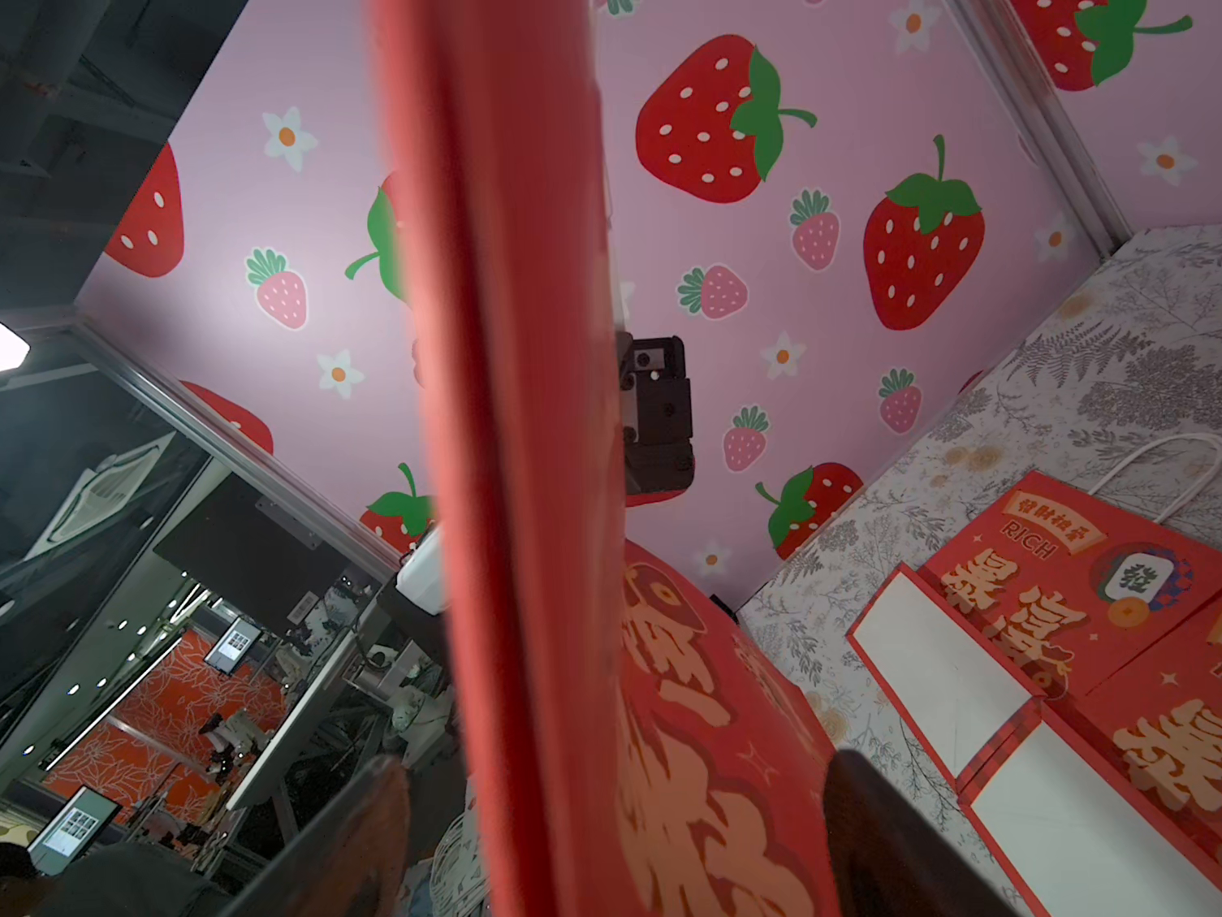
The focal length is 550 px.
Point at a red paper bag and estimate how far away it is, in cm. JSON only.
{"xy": [1072, 580], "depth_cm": 49.4}
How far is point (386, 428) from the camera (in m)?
0.78
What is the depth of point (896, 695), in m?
0.56
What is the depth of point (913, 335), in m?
0.78
